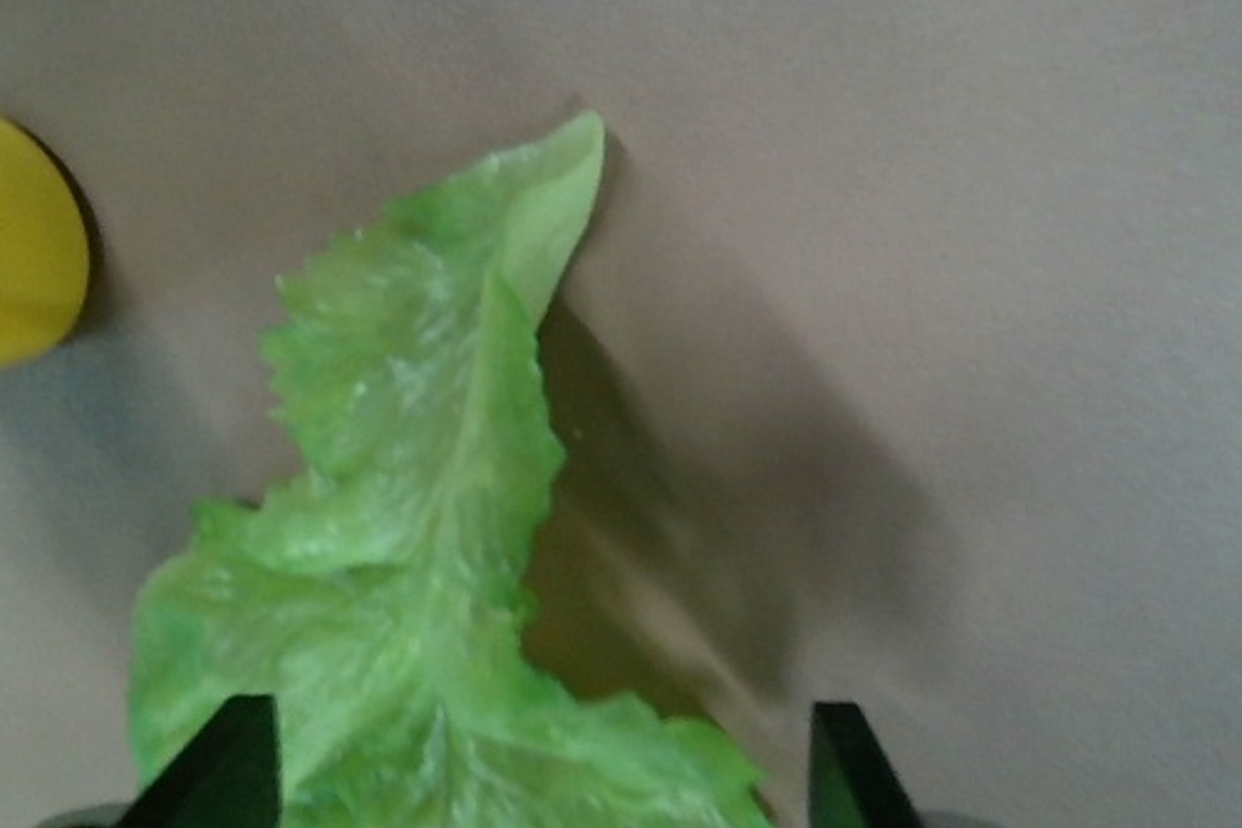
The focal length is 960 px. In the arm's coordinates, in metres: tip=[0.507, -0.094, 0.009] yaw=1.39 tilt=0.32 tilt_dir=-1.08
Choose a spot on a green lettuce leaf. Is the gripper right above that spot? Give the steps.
Green lettuce leaf: pixel (492, 819)
Spot straight below the gripper: (572, 686)
Offset right in the image ~ -0.013 m
Offset up in the image ~ -0.023 m
Image right, in the arm's axes = (cos(yaw), sin(yaw)) = (cos(1.39), sin(1.39)) = (0.180, 0.984)
Image up, in the arm's axes = (-sin(yaw), cos(yaw)) = (-0.984, 0.180)
Move = offset right * image right + offset up * image up = -0.013 * (0.180, 0.984) + (-0.023) * (-0.984, 0.180) = (0.020, -0.017) m
Target = tip + move = (0.507, -0.094) + (0.020, -0.017) = (0.527, -0.111) m
Distance to move = sqrt(0.020**2 + (-0.017)**2) = 0.026 m
Lined up (within 0.02 m)? 0.026 >= 0.02, so no
